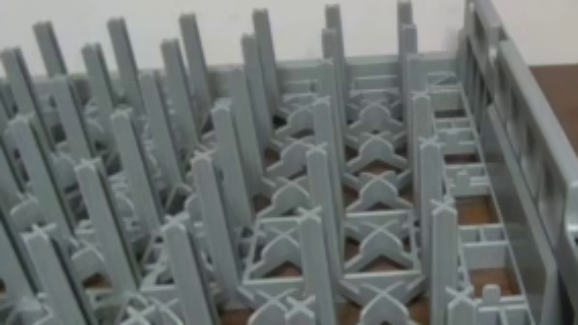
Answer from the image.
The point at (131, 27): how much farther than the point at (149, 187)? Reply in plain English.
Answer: by 21.7 cm
